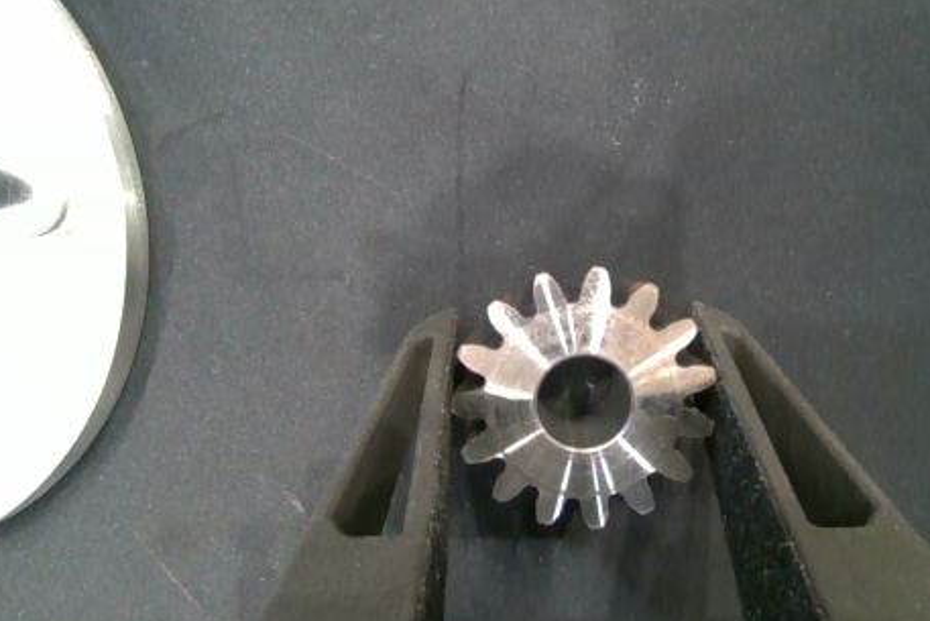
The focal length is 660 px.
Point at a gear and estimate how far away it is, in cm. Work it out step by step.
Pixel: (585, 414)
Edges: (575, 498), (595, 266)
Span in pixels = √((595 − 575)² + (498 − 266)²) = 233 px
True span ≈ 3.7 cm
Distance from the camera = focal length × true span ÷ span in pixels = 660 × 3.7 ÷ 233 = 10.5 cm
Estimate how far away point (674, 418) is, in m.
0.103
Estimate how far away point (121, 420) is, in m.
0.133
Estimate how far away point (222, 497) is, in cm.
13.5
